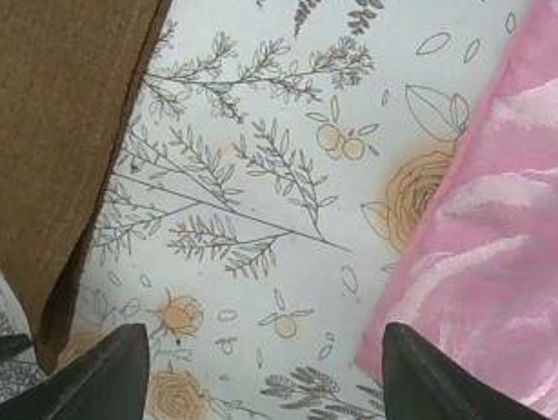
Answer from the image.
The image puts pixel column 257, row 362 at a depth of 29.2 cm.
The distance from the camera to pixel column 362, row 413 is 27.9 cm.
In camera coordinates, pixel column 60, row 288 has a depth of 31.9 cm.
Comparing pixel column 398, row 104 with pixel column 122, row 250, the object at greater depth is pixel column 122, row 250.
